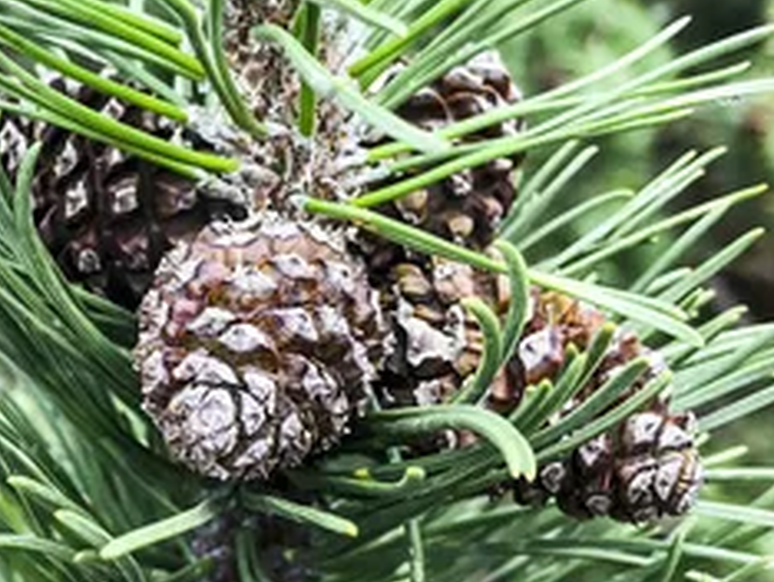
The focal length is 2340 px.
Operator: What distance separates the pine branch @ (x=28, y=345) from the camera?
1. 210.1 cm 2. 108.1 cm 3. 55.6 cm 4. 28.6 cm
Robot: 4
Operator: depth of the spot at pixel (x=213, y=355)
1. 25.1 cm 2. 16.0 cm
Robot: 1
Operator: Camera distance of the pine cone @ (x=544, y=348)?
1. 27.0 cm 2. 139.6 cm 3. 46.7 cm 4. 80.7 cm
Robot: 1
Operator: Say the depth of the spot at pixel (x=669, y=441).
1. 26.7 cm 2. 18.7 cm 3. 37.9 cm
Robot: 1
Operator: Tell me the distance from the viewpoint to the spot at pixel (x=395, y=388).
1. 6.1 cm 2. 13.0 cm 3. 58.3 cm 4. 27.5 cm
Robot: 4
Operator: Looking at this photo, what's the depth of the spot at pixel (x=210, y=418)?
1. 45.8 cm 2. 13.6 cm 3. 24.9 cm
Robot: 3
